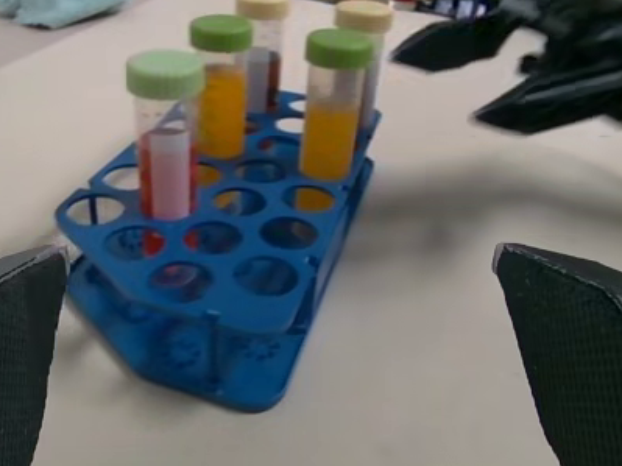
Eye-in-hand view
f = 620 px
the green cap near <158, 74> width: 3.3 cm
